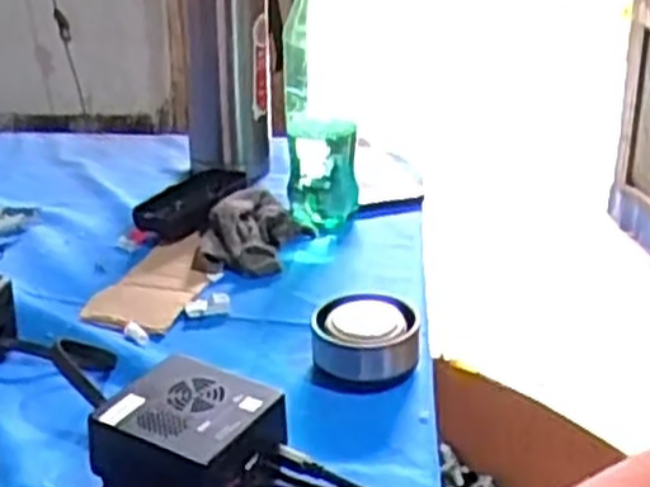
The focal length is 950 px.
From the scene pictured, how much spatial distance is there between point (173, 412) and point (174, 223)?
290mm

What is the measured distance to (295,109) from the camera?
0.760 m

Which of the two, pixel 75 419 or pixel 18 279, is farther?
pixel 18 279

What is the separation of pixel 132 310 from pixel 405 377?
206 mm

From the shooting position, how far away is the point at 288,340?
632 millimetres

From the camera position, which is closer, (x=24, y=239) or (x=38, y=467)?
(x=38, y=467)

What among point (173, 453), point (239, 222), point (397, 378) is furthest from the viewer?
point (239, 222)

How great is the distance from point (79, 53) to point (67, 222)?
1276 mm

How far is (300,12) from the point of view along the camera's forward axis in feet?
2.319

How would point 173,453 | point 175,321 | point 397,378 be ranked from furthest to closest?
point 175,321 → point 397,378 → point 173,453

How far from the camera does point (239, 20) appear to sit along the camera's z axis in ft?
2.677

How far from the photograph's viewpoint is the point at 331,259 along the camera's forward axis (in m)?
0.734

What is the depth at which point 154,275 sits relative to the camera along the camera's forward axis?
0.705m

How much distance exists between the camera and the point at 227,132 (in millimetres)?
893

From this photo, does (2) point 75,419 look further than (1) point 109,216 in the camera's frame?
No

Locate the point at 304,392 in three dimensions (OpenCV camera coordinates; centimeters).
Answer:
(-1.3, 9.1, 58.5)

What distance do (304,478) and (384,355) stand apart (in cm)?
10.7

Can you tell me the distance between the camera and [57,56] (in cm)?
202.4

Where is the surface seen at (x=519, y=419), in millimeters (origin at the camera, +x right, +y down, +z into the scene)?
(260, 234, 1277)

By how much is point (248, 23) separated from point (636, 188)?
1369 millimetres

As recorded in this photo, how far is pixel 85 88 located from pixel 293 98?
1385 millimetres

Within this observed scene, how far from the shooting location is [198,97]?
0.926m

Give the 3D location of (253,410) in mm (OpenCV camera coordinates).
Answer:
(-37, 85, 488)
